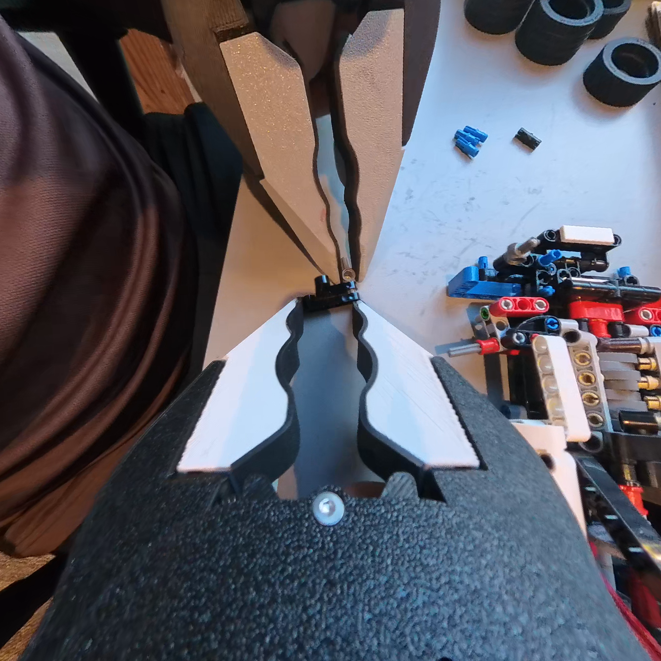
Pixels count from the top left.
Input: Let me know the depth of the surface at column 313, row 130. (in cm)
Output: about 10.8 cm
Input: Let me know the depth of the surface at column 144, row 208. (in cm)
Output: about 19.9 cm
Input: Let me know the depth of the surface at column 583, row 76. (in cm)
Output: about 19.5 cm
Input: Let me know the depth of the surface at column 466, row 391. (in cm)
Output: about 8.3 cm
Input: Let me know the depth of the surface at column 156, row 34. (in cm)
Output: about 24.1 cm
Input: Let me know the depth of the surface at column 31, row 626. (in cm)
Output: about 67.5 cm
